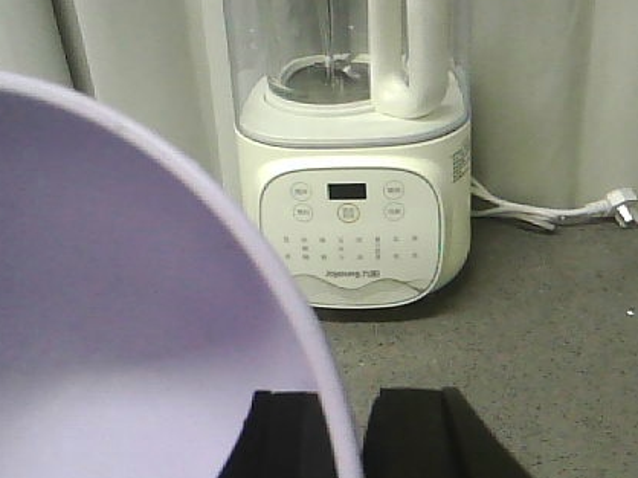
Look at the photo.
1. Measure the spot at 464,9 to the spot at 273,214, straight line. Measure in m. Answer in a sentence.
The distance from the spot at 464,9 to the spot at 273,214 is 0.225 m.
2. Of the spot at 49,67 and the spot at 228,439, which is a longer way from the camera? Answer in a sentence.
Of the spot at 49,67 and the spot at 228,439, the one sitting further away is the spot at 49,67.
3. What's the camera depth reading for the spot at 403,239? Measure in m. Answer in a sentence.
In camera coordinates, the spot at 403,239 has a depth of 0.600 m.
